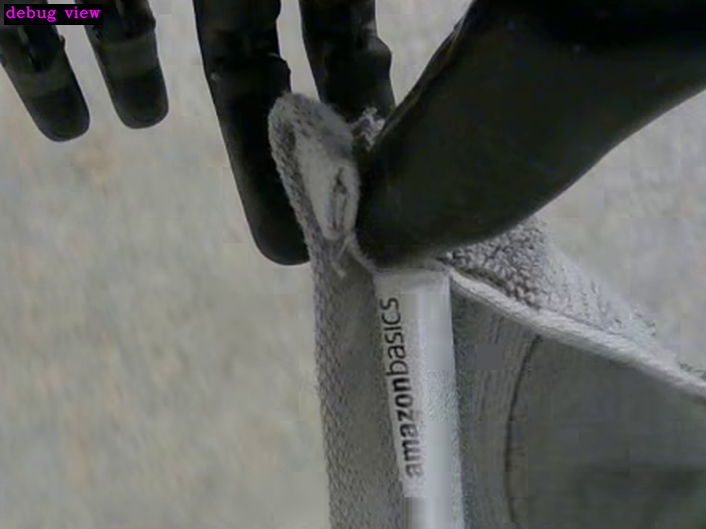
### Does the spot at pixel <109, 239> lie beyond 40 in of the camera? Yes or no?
no

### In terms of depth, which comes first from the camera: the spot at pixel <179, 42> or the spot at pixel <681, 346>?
the spot at pixel <179, 42>

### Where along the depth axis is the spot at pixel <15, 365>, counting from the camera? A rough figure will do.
20 in

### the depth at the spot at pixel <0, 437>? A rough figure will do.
19 in

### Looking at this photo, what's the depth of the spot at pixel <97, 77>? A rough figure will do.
22 in

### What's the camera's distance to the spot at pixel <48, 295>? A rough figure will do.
21 in

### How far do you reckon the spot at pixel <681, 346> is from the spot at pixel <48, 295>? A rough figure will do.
30 in

